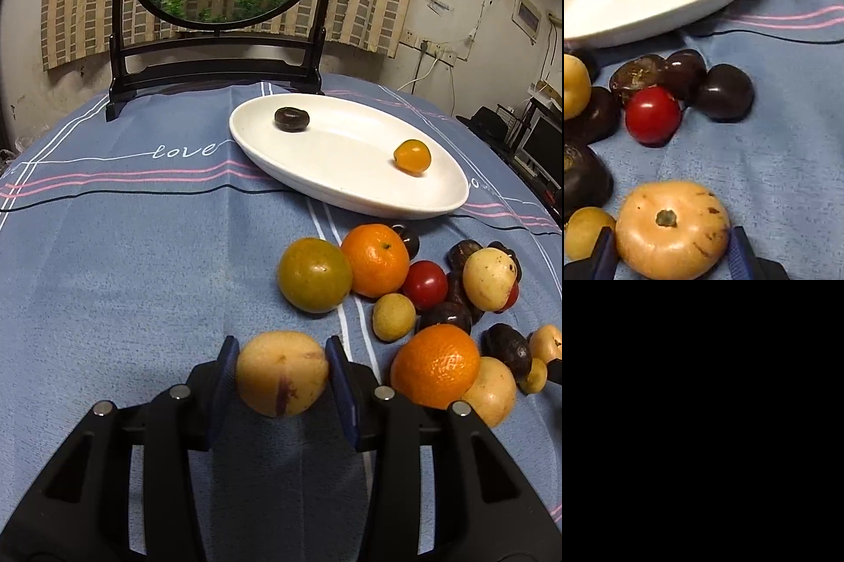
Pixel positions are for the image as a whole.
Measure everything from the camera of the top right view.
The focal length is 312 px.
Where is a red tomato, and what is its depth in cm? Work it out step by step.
Position in the image: (653, 116)
Opposite edges: (632, 96), (672, 136)
Size in the image = sqrt((672 - 632)**2 + (136 - 96)**2) = 57 px
True size ~ 3.1 cm
Depth = focal length * true size / size in the image = 312 * 3.1 / 57 = 17.0 cm
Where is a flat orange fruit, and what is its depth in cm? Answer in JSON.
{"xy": [672, 225], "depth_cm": 11.0}
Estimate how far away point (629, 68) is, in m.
0.193
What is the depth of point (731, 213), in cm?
13.1
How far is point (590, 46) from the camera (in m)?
0.235
